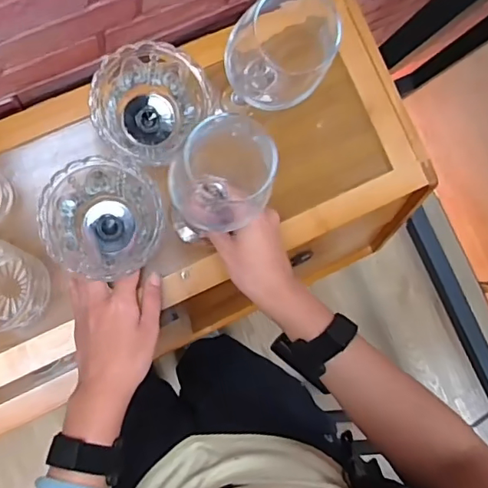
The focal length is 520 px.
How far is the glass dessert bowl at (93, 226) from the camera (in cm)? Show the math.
Endpoints: (36, 219), (164, 219)
Real span ≈ 10.9 cm
Apparent span = 164 - 36 = 128 px
Distance from the camera = focal length · real span / apparent span = 520 · 10.9 / 128 = 44.3 cm
